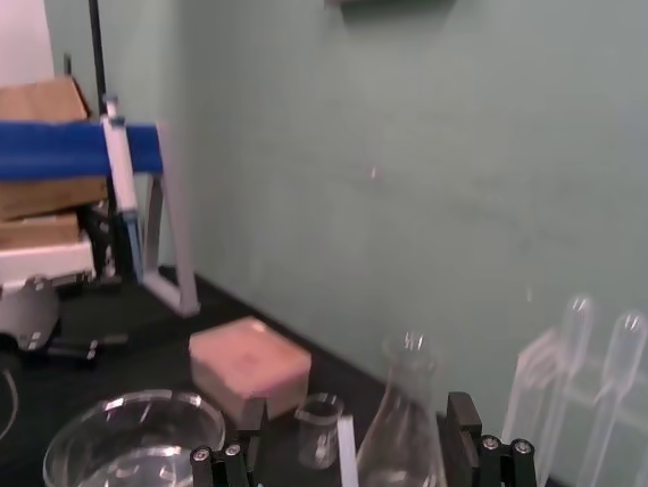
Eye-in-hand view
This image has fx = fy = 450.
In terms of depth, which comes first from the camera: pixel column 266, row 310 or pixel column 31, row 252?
Pixel column 266, row 310

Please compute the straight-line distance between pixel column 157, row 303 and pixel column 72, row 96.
1.29 meters

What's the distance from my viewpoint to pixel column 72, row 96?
1.63 meters

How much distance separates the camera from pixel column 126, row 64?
1.62 meters

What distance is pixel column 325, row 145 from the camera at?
0.93 meters

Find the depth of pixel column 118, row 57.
1.66 meters

